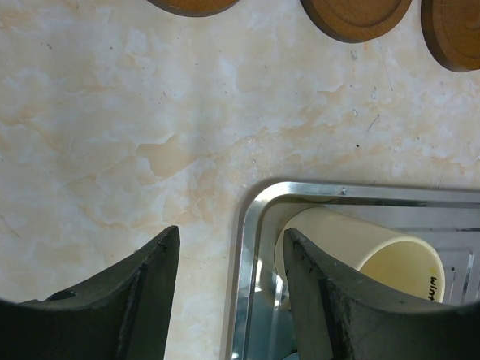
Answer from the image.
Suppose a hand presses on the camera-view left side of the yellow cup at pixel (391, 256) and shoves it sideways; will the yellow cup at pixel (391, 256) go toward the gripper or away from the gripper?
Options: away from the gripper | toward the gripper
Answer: away from the gripper
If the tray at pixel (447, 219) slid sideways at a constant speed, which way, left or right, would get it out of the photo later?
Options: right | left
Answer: left
